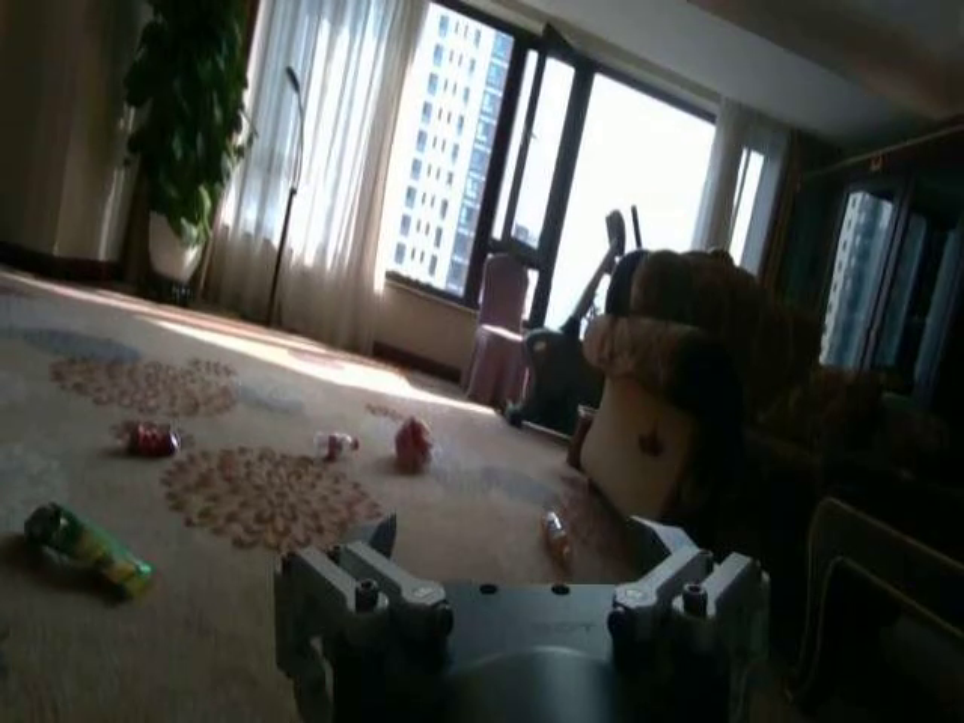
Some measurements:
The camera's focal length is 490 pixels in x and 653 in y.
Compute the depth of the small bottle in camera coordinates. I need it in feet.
Somewhere near 5.6 feet.
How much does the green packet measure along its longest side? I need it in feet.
Estimated 0.8 feet.
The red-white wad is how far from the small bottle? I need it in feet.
That's roughly 1.0 feet.
